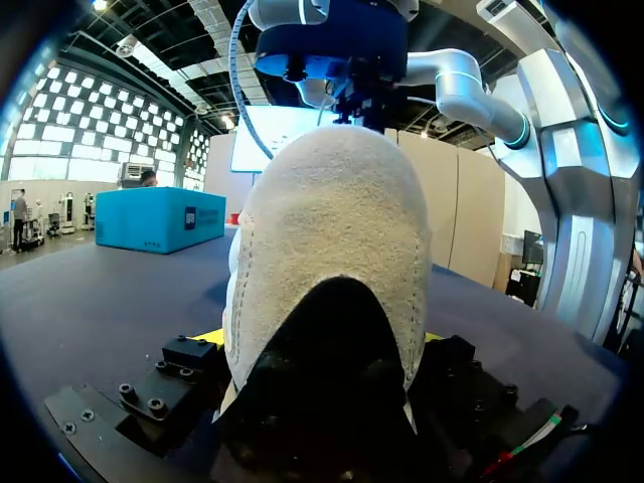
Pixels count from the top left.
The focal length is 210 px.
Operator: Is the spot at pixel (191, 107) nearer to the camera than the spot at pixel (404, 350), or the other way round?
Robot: the spot at pixel (404, 350)
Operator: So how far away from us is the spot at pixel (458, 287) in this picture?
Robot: ~314 mm
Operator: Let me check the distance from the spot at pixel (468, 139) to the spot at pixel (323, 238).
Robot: ~5478 mm
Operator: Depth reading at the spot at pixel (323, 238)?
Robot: ~62 mm
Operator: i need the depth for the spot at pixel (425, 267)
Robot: ~66 mm
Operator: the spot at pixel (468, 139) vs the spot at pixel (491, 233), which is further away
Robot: the spot at pixel (468, 139)
